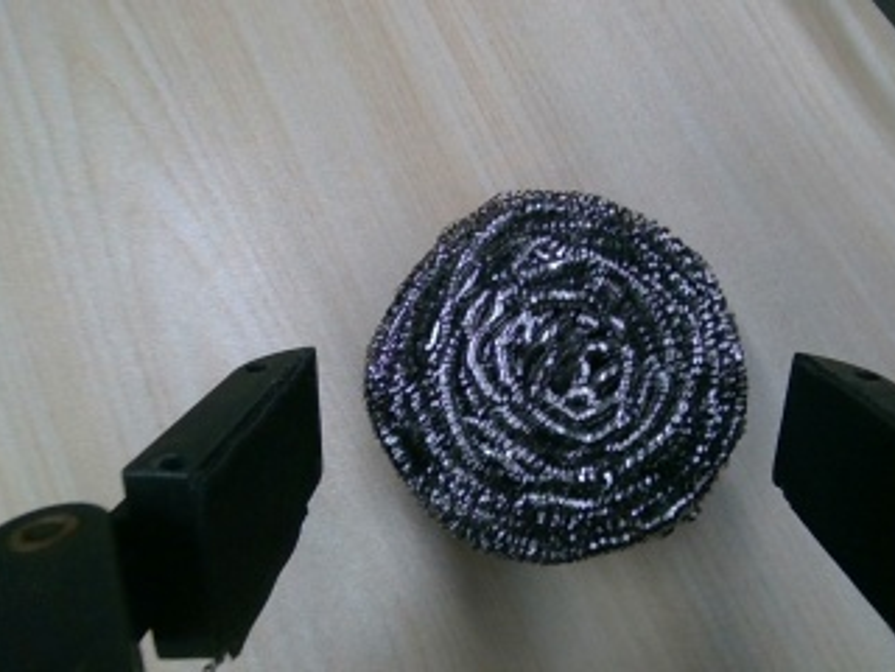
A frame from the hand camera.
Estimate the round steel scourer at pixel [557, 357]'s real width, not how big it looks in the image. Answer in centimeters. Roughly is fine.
I'd say 6 centimeters.

